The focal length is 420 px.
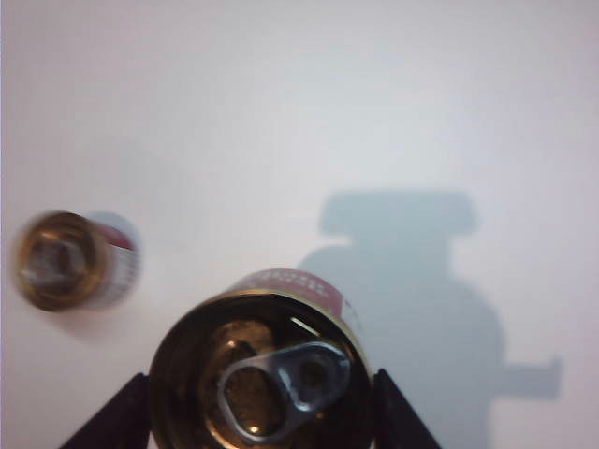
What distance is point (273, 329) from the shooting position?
10.0cm

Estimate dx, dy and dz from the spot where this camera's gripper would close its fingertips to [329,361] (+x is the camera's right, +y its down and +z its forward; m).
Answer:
(0.015, -0.006, 0.000)

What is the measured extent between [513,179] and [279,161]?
138 mm

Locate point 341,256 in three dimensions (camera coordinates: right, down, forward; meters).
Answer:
(0.022, 0.020, 0.252)

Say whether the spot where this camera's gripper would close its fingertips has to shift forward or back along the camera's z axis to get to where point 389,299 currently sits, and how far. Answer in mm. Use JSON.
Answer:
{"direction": "forward", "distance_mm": 149}

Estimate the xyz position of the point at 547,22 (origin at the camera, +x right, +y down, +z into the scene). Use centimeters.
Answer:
(14.7, -12.1, 25.7)

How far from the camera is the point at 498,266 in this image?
0.786 ft

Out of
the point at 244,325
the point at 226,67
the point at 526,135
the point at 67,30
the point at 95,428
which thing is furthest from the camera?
the point at 67,30

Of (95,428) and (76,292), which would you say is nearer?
(95,428)

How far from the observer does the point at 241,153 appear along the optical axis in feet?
0.89

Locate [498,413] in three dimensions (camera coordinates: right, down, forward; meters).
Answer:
(0.103, 0.102, 0.227)

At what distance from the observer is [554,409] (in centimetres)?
22.4

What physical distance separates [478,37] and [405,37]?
0.04m

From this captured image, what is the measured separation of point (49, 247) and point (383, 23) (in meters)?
0.24

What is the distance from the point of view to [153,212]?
273mm

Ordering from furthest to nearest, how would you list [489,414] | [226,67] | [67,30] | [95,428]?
[67,30]
[226,67]
[489,414]
[95,428]

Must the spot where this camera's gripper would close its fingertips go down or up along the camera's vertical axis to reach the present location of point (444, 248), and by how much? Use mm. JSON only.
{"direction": "up", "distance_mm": 23}

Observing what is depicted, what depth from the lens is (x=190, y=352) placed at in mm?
102

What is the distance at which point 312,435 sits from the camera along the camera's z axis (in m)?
0.10

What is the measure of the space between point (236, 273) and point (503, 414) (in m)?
0.17

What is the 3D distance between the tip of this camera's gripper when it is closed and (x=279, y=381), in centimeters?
0.4

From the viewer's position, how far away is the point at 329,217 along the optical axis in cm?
25.7

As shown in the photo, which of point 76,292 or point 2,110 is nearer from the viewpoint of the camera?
point 76,292

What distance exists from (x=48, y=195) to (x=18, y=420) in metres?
0.14

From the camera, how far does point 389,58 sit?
26.7 cm

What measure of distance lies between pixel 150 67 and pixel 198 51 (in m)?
0.04

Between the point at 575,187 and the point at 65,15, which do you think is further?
the point at 65,15
